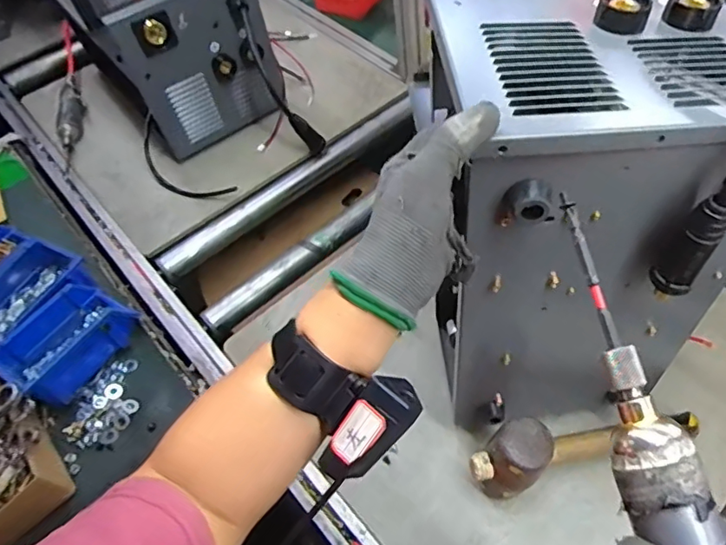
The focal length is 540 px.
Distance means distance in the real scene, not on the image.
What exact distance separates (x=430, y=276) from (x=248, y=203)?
0.688m

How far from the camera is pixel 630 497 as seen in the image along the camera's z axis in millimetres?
250

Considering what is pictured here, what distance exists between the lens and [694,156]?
13.13 inches

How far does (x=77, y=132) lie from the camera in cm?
107.8

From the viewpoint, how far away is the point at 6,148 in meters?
1.039

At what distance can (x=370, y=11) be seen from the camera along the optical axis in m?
1.219

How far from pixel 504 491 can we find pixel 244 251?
67.8 cm

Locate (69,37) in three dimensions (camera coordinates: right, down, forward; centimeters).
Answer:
(-64.9, -52.2, 125.3)

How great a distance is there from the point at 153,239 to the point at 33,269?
0.567ft

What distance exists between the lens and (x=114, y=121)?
110.3 cm

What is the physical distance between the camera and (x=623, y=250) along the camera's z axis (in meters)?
0.404

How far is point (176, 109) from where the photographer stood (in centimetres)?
93.1

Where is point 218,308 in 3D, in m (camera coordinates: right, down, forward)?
(-0.218, 0.055, 0.838)

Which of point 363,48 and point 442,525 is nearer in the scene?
point 442,525

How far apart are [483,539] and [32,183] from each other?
0.926 m

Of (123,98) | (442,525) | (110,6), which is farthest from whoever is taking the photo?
(123,98)

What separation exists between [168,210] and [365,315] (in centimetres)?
72.3

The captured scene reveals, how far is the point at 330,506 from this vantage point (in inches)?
25.30

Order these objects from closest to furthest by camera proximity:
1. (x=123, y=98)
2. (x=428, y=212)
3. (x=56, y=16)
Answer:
(x=428, y=212) → (x=123, y=98) → (x=56, y=16)

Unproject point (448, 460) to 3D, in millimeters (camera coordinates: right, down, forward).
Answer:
(104, 228, 644)

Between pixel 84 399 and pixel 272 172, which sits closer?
pixel 84 399

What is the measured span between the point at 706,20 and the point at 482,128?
0.755ft

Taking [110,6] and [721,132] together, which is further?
[110,6]
